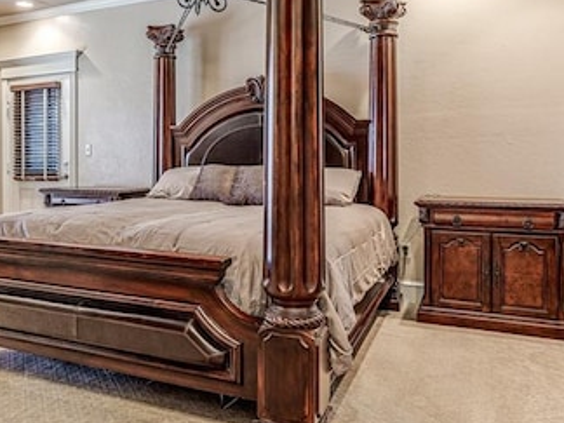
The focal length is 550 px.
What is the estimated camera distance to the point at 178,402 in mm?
2500

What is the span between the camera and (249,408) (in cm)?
252

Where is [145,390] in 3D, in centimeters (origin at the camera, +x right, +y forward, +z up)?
(-66, 260, -85)

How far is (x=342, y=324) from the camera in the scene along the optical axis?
2.23 m

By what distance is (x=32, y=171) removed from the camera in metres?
5.79

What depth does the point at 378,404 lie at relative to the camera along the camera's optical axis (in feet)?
8.55

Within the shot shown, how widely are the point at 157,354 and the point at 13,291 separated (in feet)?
2.82

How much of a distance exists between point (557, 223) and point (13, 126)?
17.5ft

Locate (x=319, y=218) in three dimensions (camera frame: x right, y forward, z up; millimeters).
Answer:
(120, 1968, -20)

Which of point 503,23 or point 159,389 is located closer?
point 159,389

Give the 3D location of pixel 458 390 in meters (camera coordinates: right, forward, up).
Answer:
(0.81, 2.81, -0.84)

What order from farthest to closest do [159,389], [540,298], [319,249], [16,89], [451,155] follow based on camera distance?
[16,89] > [451,155] > [540,298] > [159,389] > [319,249]

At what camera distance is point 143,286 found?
7.67ft

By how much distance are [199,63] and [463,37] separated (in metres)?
2.25

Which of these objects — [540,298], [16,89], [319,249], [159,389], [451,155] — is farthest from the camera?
[16,89]

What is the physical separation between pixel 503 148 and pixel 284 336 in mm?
2911

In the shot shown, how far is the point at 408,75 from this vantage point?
4416mm

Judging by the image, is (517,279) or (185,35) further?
(185,35)

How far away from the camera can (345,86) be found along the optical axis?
4.56m

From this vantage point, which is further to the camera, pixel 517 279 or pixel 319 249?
pixel 517 279

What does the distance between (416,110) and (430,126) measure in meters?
0.16

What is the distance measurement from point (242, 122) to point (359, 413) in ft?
8.90

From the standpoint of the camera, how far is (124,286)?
2.37 metres
